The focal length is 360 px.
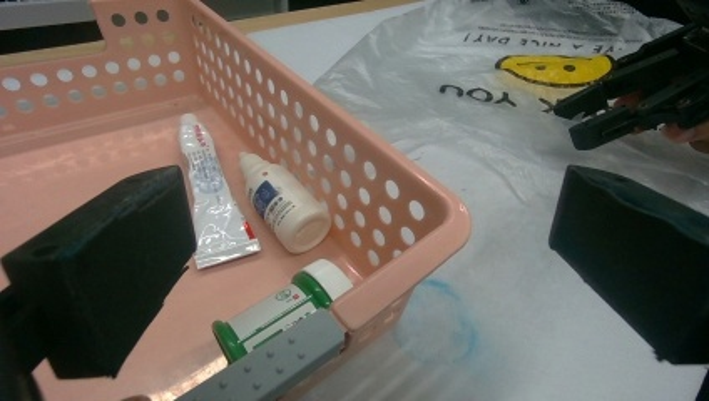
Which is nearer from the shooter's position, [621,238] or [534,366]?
[621,238]

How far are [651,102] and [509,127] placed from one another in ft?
0.329

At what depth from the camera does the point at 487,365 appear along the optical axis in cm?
17.6

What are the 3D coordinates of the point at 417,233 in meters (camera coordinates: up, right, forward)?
(-0.014, 0.026, 0.154)

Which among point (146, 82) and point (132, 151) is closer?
point (132, 151)

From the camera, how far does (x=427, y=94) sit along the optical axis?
0.357 m

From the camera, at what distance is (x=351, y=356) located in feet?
0.562

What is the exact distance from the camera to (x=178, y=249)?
0.079 metres

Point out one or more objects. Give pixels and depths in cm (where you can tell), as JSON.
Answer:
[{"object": "small white dropper bottle", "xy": [281, 204], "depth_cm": 19.7}, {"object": "green cap ring", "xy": [310, 289]}, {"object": "flat crimped white tube", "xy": [209, 192], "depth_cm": 21.8}]

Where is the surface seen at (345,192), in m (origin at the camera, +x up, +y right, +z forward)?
(0.004, -0.005, 0.187)

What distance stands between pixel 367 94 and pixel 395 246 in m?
0.216

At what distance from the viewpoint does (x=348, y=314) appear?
99 millimetres

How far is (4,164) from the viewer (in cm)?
23.9

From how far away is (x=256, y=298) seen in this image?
0.190 metres

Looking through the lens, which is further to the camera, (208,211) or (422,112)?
(422,112)

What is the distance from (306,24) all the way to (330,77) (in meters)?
0.159

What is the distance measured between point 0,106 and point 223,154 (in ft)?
0.482

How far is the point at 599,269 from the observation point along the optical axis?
0.073m
